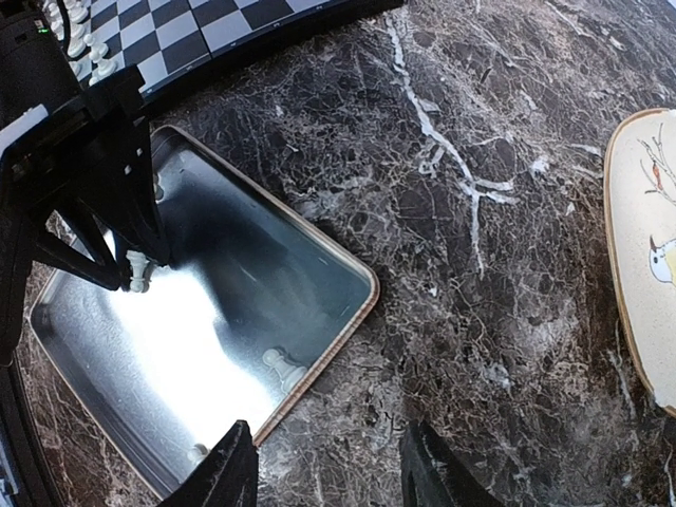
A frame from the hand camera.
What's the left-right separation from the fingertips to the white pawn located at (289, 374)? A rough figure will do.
Seen from the wrist camera, the white pawn located at (289, 374) is offset from the fingertips by 19 mm to the left.
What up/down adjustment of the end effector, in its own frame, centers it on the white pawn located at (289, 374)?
The TCP, moving up or down in gripper coordinates to center on the white pawn located at (289, 374), needs to go 40 mm down.
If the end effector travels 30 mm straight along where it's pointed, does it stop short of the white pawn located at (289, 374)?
yes
